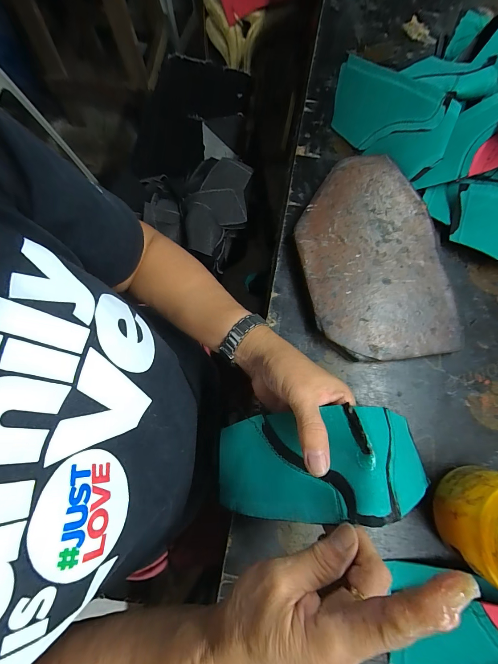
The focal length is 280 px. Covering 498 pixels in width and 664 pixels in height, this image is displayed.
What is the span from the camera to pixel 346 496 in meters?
0.202

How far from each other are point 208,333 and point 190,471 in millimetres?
142

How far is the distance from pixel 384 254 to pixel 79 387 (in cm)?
34.2

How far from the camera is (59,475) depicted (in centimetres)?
17.0

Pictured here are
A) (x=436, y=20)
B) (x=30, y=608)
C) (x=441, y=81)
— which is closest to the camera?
(x=30, y=608)

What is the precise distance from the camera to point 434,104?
1.052 feet

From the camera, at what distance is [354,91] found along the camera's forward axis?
1.163 feet

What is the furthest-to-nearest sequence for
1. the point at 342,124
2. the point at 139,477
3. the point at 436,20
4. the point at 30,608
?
the point at 436,20 > the point at 342,124 > the point at 139,477 > the point at 30,608

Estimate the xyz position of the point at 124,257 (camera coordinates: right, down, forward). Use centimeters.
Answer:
(-11.9, -7.1, 26.7)

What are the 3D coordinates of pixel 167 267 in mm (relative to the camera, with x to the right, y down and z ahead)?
(-88, -70, 301)

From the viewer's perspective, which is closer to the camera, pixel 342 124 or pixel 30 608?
pixel 30 608

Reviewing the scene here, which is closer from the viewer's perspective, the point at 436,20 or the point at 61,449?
the point at 61,449

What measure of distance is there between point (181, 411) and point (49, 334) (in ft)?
0.468

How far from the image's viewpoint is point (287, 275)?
355 millimetres

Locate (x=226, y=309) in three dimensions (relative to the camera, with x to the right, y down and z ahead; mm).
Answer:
(-22, -22, 279)

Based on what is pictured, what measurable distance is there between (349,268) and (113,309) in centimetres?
26.1

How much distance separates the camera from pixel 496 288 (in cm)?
35.1

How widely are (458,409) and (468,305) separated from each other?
0.129 metres

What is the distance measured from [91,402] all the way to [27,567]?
8.7 cm

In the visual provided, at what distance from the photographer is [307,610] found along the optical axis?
167 millimetres

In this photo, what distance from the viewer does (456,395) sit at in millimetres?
324

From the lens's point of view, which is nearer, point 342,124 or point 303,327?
point 303,327

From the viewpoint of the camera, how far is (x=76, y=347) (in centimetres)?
17.3
